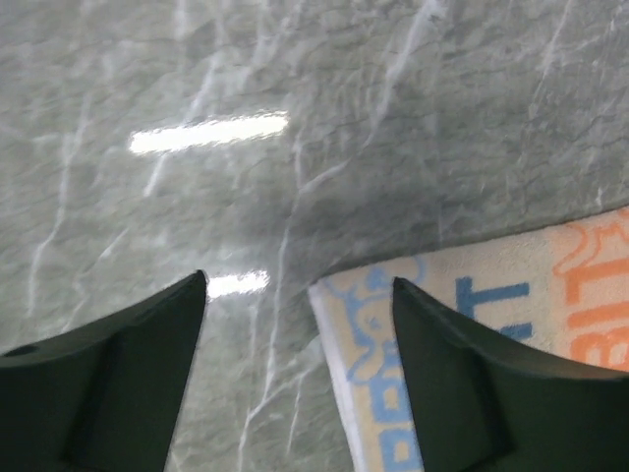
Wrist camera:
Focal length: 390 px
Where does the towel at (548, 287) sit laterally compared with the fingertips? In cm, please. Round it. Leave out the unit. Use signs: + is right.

14

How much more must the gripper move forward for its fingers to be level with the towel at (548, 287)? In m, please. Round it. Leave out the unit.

0.04

